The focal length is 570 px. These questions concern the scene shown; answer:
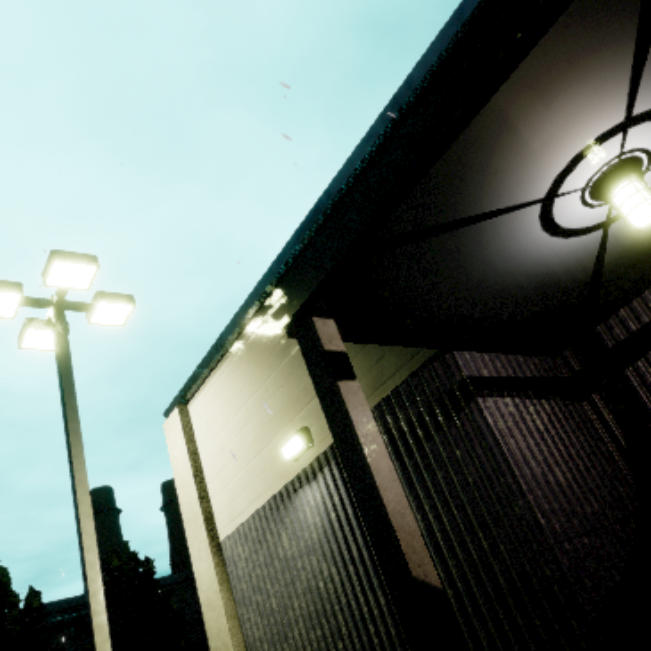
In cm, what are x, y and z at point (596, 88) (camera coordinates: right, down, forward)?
(160, -140, 329)

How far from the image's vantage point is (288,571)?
7.63 meters

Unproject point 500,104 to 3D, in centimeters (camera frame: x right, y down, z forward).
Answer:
(98, -123, 316)

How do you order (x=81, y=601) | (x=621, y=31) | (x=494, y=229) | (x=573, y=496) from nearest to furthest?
1. (x=621, y=31)
2. (x=494, y=229)
3. (x=573, y=496)
4. (x=81, y=601)

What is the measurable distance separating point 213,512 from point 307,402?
313 cm

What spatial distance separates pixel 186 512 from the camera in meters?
9.66

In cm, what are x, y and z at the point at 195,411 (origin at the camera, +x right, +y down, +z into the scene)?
(-226, 151, 1011)

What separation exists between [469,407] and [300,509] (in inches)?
123

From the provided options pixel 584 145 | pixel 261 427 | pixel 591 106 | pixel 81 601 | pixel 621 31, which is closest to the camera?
pixel 621 31

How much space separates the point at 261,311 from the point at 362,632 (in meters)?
4.54

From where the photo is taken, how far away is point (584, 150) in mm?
3734

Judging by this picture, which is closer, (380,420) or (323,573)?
(380,420)

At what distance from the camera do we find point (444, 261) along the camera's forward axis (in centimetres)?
430

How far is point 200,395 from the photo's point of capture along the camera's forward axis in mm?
9995

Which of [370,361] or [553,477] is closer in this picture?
[553,477]

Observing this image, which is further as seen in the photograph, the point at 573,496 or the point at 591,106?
the point at 573,496

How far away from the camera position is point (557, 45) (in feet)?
9.66

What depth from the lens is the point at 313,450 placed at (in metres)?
7.39

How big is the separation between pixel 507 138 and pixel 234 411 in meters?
6.66

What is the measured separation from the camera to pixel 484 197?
3.80m

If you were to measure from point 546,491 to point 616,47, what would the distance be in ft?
12.2

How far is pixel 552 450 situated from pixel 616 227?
2278 mm

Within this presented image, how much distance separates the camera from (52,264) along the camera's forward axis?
930 cm
